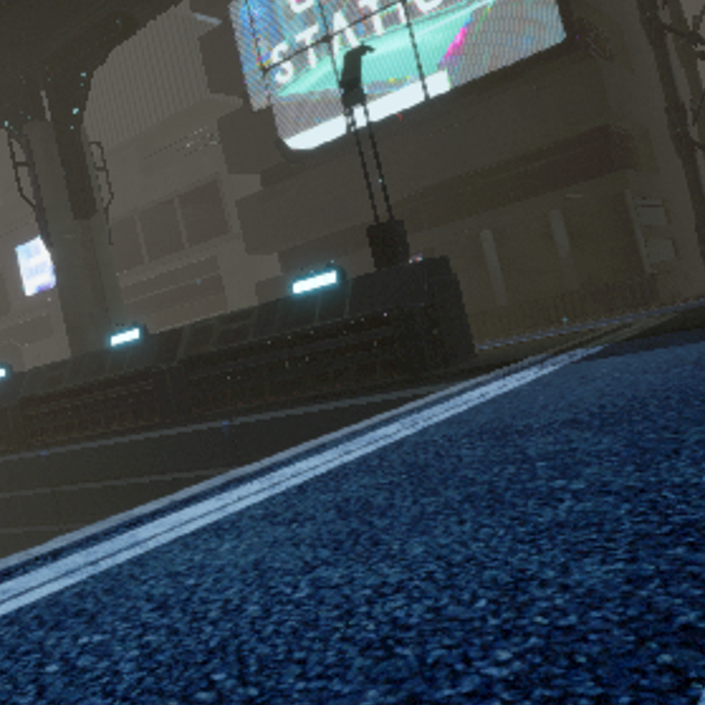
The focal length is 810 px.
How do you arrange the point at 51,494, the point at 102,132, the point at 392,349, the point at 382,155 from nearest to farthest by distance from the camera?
the point at 392,349 → the point at 51,494 → the point at 382,155 → the point at 102,132

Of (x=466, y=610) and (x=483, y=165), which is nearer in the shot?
(x=466, y=610)

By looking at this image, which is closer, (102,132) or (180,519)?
(180,519)

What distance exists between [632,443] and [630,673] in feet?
9.50

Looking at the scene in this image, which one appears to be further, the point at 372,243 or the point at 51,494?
the point at 51,494

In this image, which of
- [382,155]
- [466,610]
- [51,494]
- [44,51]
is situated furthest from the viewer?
[382,155]

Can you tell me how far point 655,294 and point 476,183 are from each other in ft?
20.0

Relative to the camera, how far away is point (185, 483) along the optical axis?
659 inches

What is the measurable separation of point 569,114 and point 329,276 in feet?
31.5

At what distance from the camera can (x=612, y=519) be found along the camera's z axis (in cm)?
335

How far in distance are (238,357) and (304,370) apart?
169 cm

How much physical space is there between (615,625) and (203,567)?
6.33ft

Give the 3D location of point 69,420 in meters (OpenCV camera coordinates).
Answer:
(-7.04, 1.70, 19.13)

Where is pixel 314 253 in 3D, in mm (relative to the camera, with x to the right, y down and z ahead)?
(-1499, -3459, 28608)

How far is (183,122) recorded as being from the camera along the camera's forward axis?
34864 millimetres

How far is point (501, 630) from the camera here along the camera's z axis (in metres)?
2.39

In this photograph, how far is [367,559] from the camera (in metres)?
3.34

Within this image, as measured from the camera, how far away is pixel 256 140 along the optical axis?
27553 millimetres

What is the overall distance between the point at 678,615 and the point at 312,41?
1015 inches

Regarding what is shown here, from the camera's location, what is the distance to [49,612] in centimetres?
333

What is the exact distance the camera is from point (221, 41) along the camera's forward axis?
27.7 m

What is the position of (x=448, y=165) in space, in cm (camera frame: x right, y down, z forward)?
(254, -544, 2453)

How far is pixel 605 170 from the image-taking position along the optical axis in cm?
2397
